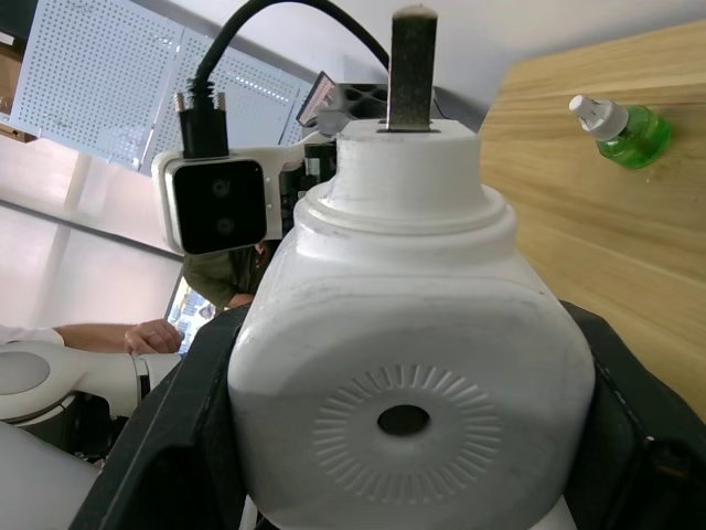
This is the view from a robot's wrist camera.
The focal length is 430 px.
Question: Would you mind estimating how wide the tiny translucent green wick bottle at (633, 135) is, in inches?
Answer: ~1.7in

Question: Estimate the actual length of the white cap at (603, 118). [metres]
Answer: ~0.045m

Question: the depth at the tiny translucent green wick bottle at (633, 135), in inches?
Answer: ~13.0in

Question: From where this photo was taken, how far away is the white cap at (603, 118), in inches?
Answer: ~12.9in

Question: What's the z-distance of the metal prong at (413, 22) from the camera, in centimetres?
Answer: ~6.4cm

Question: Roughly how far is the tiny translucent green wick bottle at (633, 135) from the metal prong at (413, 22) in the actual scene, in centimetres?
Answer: ~34.5cm

